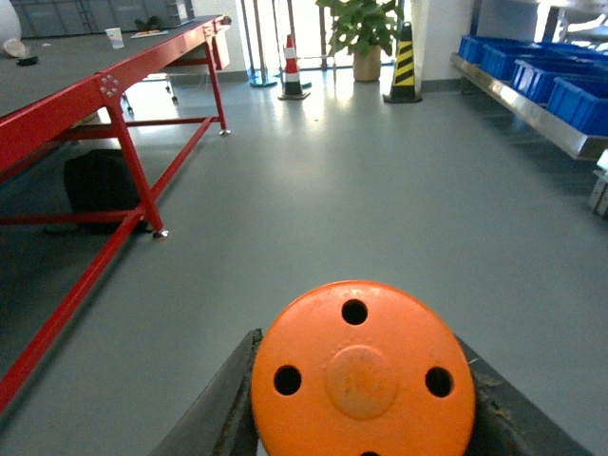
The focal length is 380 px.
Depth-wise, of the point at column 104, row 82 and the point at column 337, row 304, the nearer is the point at column 337, row 304.
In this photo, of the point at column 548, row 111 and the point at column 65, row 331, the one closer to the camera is the point at column 65, row 331.
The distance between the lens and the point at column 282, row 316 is eight centimetres.
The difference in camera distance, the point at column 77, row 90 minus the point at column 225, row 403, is one hundred twenty-five centimetres.
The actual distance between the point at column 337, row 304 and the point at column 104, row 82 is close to one hundred seventy-four centimetres.
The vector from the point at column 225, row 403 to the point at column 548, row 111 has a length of two hundred forty-eight centimetres.
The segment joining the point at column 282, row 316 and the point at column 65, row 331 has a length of one hundred seventy-one centimetres.
